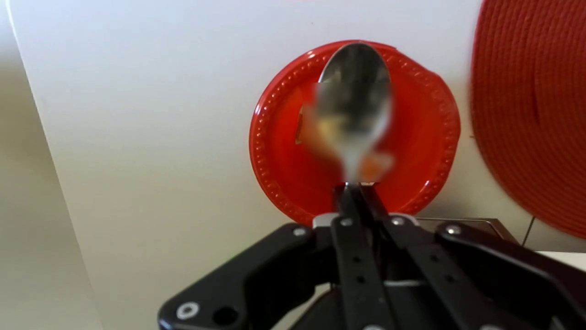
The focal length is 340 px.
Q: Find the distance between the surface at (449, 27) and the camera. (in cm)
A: 24.7 cm.
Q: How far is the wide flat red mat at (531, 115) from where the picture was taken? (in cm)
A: 26.9 cm.
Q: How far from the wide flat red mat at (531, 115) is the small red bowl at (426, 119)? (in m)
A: 0.098 m.
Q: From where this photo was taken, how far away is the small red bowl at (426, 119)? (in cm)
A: 24.3 cm.
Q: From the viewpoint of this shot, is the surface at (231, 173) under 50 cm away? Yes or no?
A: Yes.
